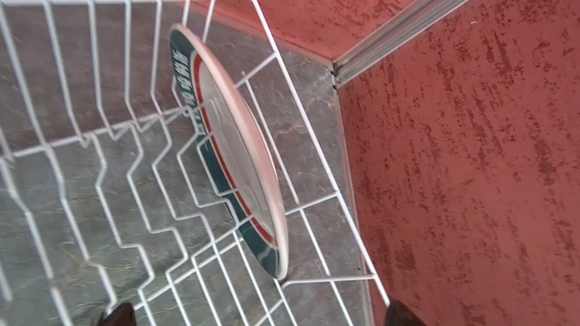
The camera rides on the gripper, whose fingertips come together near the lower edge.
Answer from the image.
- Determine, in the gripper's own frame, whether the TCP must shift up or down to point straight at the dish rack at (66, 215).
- down
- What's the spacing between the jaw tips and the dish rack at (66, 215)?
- approx. 227mm
